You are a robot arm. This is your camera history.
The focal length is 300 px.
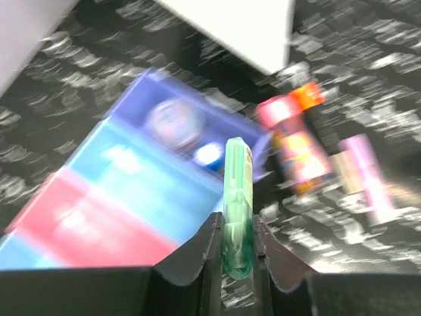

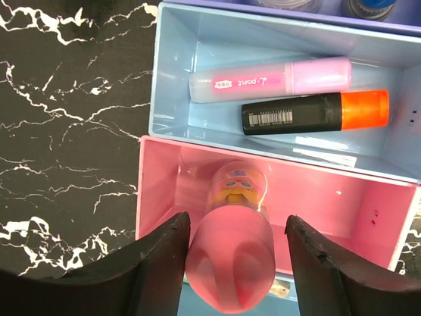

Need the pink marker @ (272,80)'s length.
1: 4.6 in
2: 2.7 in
1: 4.6 in
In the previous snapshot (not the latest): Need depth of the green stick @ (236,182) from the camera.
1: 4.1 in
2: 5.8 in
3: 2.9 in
2: 5.8 in
